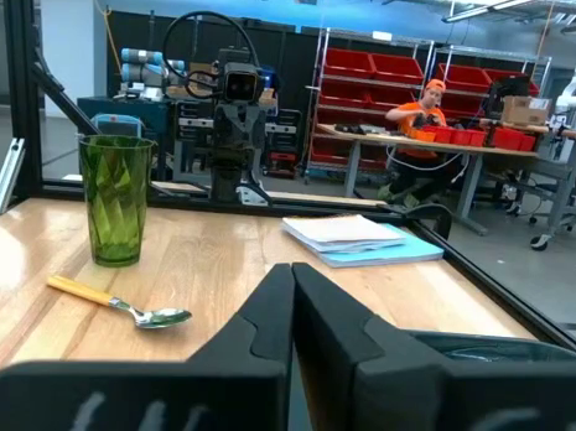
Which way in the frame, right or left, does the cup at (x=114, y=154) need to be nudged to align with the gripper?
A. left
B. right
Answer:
B. right
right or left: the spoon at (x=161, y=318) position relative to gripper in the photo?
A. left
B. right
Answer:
A. left
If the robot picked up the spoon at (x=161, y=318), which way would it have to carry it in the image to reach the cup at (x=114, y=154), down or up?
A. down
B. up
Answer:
B. up
